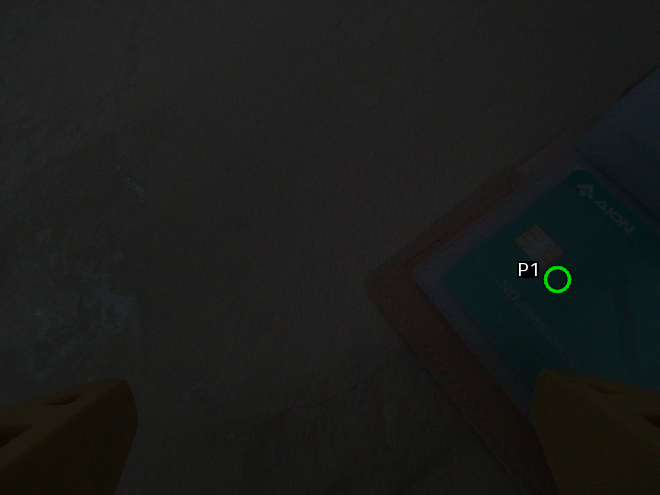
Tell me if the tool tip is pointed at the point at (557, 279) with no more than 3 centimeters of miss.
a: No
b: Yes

a

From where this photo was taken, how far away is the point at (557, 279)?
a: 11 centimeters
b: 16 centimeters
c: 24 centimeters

a

